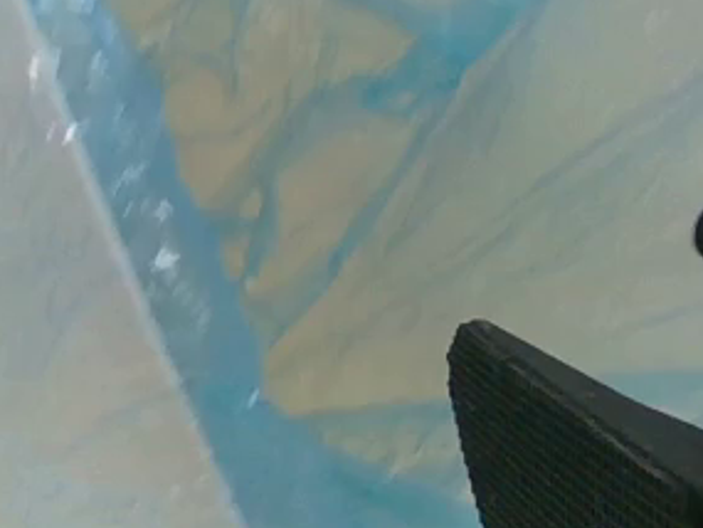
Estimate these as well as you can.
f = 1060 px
Q: which of the point at (598, 287) and the point at (669, 511) does the camera see from farther away
A: The point at (598, 287) is the more distant one.
Q: I want the one farther from the camera, the point at (610, 38) or the point at (277, 151).
A: It's the point at (277, 151).
Q: Let me know the depth of the point at (667, 129).
A: I'd say 307 millimetres.
Q: Of the two, the point at (242, 99) and the point at (48, 284), which one is farther back?
A: My answer is the point at (242, 99).
Q: Calculate the distance from the point at (48, 284) to the point at (598, 287).
A: Best guess: 189 millimetres.
Q: Work out how far the point at (667, 129) is from the point at (242, 99).
A: Roughly 127 millimetres.
Q: Measure how far the point at (669, 511) and the point at (610, 38) are from each other.
A: Estimated: 231 millimetres.
